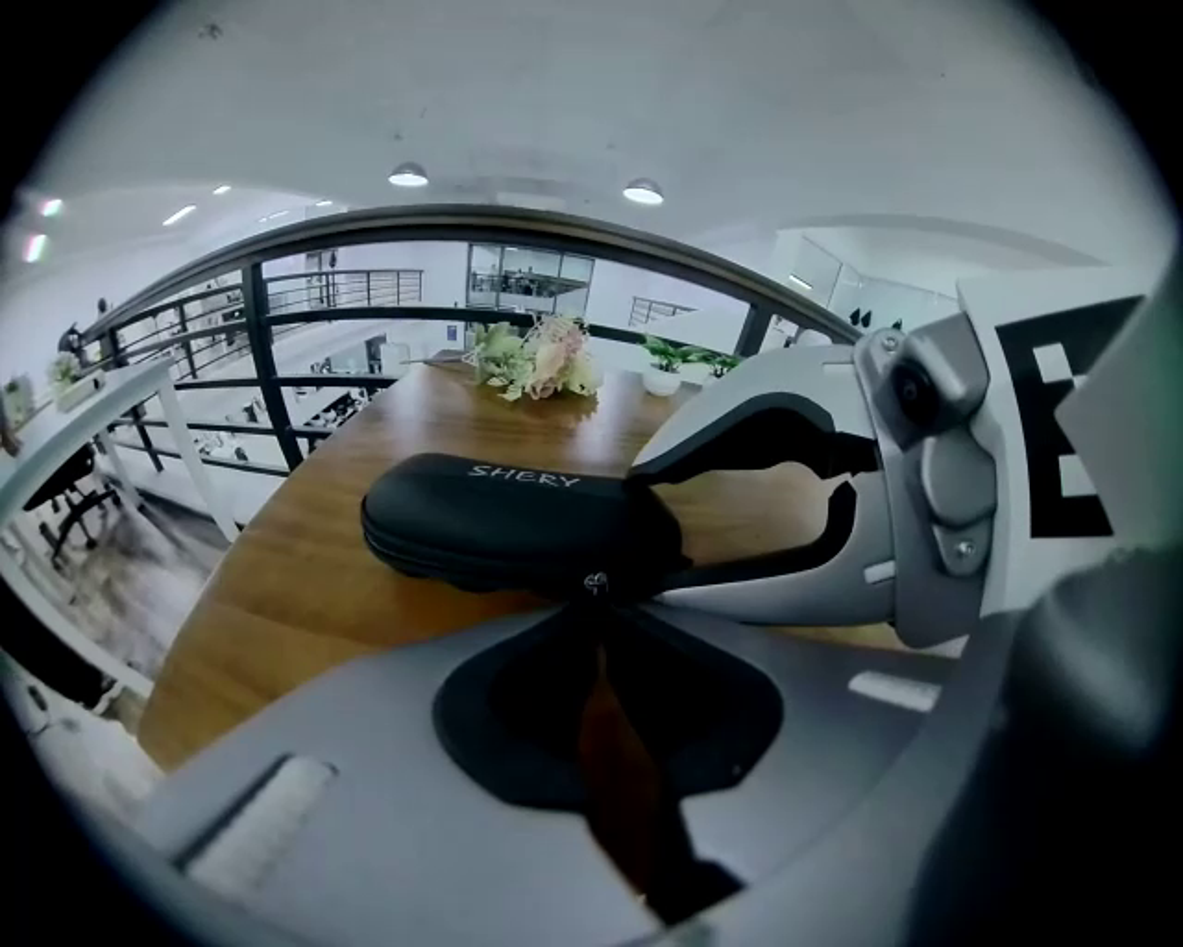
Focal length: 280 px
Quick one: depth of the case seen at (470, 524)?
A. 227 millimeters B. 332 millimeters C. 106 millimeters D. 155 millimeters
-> C.
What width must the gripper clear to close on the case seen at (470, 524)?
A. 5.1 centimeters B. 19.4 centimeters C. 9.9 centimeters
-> A.
